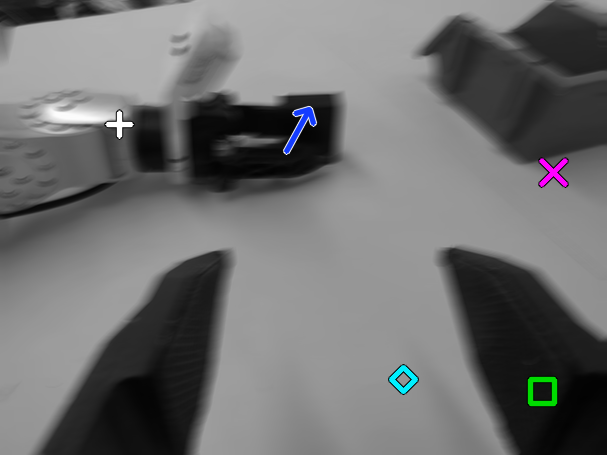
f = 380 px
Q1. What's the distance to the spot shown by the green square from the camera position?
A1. 2.5 inches

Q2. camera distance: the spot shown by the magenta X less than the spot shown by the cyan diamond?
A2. no

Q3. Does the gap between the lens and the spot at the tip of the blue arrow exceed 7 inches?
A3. yes

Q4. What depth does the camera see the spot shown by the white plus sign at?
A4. 9.4 inches

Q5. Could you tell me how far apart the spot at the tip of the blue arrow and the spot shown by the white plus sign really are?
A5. 5.1 inches

